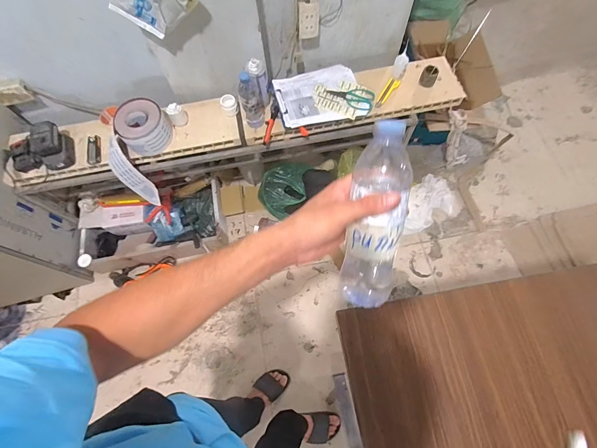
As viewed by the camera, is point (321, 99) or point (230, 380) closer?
point (321, 99)

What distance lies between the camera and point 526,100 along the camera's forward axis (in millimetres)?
1674

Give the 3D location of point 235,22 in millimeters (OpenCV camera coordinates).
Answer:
(-196, -631, 981)

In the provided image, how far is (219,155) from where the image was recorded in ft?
3.95

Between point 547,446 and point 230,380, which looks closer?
point 547,446

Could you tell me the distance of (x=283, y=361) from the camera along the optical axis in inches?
51.92

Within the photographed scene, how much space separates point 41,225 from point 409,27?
186.8cm

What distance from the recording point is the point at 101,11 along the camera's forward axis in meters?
1.07

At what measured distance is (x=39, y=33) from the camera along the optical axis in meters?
1.08

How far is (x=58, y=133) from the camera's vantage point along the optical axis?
106.3cm

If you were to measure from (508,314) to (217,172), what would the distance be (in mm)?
1260

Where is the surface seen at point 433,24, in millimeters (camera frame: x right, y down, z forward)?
(662, -979, 1538)

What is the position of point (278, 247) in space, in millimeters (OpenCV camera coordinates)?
(-21, 24, 331)

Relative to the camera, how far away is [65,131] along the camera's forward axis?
44.34 inches

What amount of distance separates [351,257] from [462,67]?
1.50 m

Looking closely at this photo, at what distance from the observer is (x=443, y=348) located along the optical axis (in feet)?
1.79

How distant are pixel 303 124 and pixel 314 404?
42.41 inches

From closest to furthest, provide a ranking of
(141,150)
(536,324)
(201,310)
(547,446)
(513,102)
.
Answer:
(201,310) < (547,446) < (536,324) < (141,150) < (513,102)

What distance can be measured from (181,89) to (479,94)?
4.221ft

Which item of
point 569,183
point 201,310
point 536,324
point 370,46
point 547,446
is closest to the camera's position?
point 201,310

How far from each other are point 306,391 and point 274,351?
0.20 meters

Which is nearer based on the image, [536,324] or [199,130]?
[536,324]

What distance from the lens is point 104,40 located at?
113.1 cm
